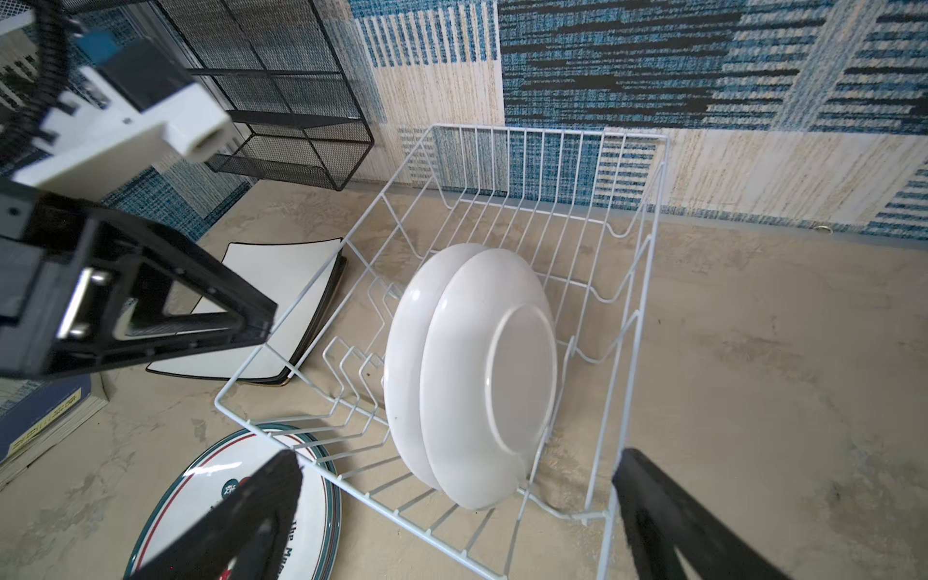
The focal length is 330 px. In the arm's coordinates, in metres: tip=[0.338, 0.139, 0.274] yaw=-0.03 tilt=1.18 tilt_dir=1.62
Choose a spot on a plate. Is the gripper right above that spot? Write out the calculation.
Plate: at (227, 464)
Spot straight below the gripper: (510, 546)
Gap right in the image ≈ -0.301 m
Gap up in the image ≈ 0.073 m
Image right, in the arm's axes = (cos(yaw), sin(yaw)) = (cos(-0.03), sin(-0.03)) = (1.000, -0.030)
Image up, in the arm's axes = (-sin(yaw), cos(yaw)) = (0.030, 1.000)
Move = gap right × image right + gap up × image up = -0.301 × (1.000, -0.030) + 0.073 × (0.030, 1.000) = (-0.299, 0.082) m
Goal = tip + move = (0.338, 0.139) + (-0.299, 0.082) = (0.039, 0.221) m
Length of the move = √((-0.299)² + 0.082²) = 0.310 m
Lined up (within 0.02 m)? 0.310 ≥ 0.02, so no
